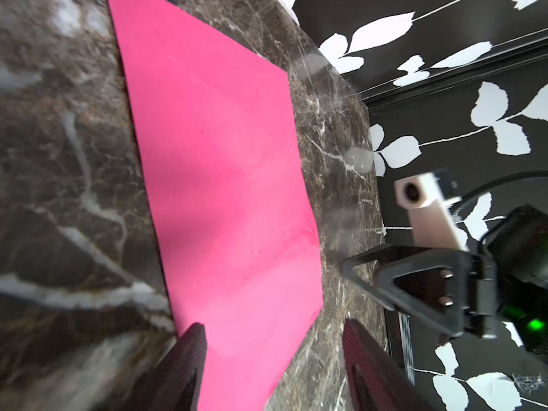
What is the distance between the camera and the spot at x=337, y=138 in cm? 33.2
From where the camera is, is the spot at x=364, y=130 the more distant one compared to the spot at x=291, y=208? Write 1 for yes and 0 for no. 1
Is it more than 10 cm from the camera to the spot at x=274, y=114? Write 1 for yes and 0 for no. 1
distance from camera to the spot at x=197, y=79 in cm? 12.0
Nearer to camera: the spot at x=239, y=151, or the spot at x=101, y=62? spot at x=101, y=62
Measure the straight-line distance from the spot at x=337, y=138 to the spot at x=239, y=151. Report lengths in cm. 22.8
